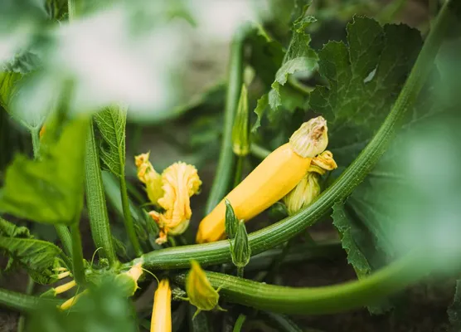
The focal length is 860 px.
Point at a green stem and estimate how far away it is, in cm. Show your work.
Pixel: (323, 293)
Endpoints: (179, 283), (428, 270)
Span in pixels = √((428 - 179)² + (283 - 270)²) = 249 px
Actual span ≈ 21.6 cm
Distance from the camera = focal length × actual span / span in pixels = 860 × 21.6 / 249 = 74.6 cm
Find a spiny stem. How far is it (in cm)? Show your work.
Pixel: (228, 122)
Endpoints: (210, 212), (241, 27)
Span in pixels = √((241 - 210)² + (212 - 27)²) = 188 px
Actual span ≈ 22.5 cm
Distance from the camera = focal length × actual span / span in pixels = 860 × 22.5 / 188 = 102.9 cm
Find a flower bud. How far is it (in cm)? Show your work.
Pixel: (241, 126)
Endpoints: (240, 156), (244, 84)
Span in pixels = √((244 - 240)² + (156 - 84)²) = 72 px
Actual span ≈ 8.2 cm
Distance from the camera = focal length × actual span / span in pixels = 860 × 8.2 / 72 = 97.9 cm
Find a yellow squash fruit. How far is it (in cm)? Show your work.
Pixel: (269, 179)
Endpoints: (198, 242), (326, 128)
Span in pixels = √((326 - 198)² + (242 - 128)²) = 171 px
Actual span ≈ 18.0 cm
Distance from the camera = focal length × actual span / span in pixels = 860 × 18.0 / 171 = 90.5 cm
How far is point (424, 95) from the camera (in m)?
0.95
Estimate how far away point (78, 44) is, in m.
0.96
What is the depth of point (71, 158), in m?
0.69
